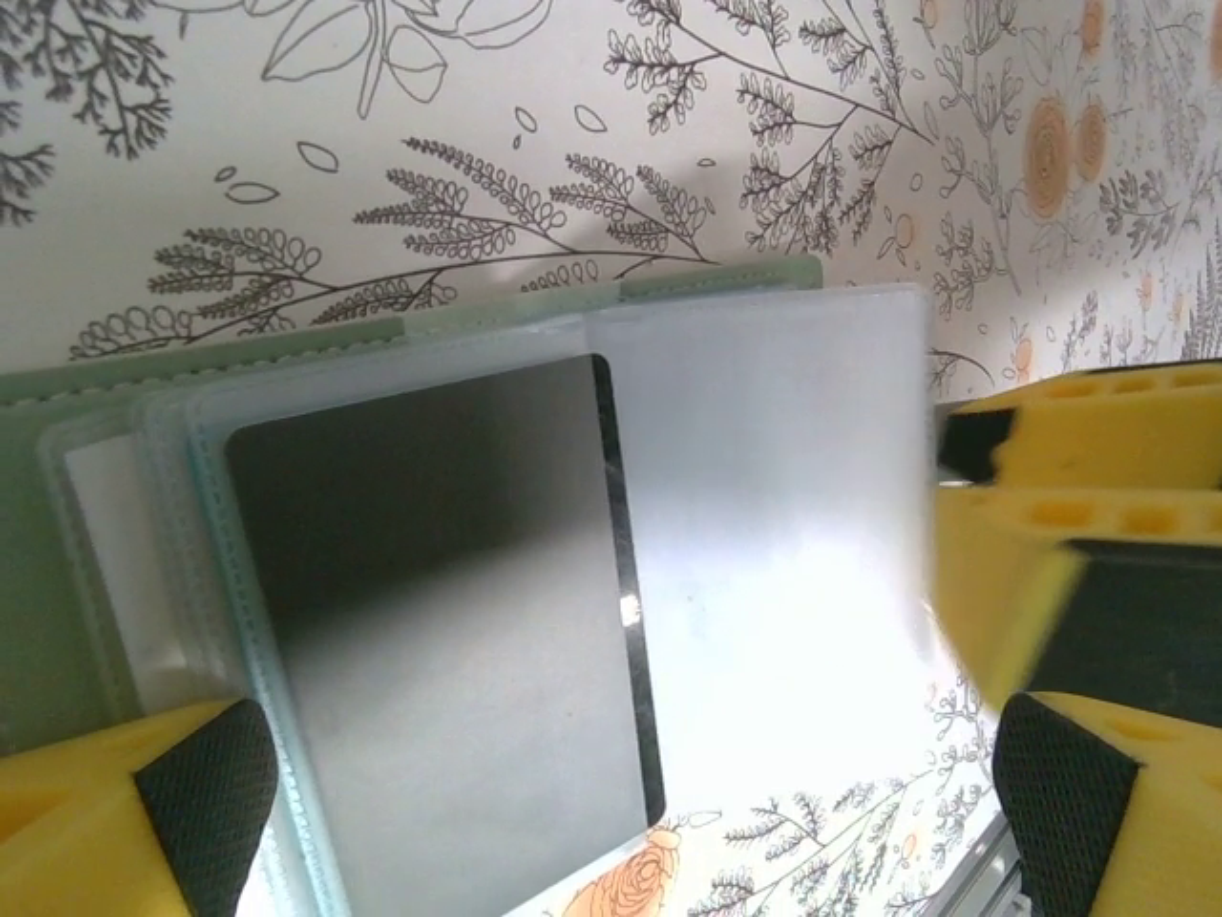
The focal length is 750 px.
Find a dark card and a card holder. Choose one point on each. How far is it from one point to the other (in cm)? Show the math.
Dark card: at (442, 633), depth ~ 9.9 cm
Card holder: at (39, 575), depth ~ 8.4 cm
Gap across the image ~ 4.3 cm
Depth gap = 9.9 - 8.4 = 1.5 cm
Total distance = sqrt(gap across the image**2 + depth gap**2) = sqrt(4.3**2 + 1.5**2) = 4.6 cm
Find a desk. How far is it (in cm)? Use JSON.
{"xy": [575, 134], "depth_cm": 12.4}
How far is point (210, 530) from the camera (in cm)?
8.5
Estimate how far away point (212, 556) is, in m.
0.086
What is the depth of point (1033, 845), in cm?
8.6
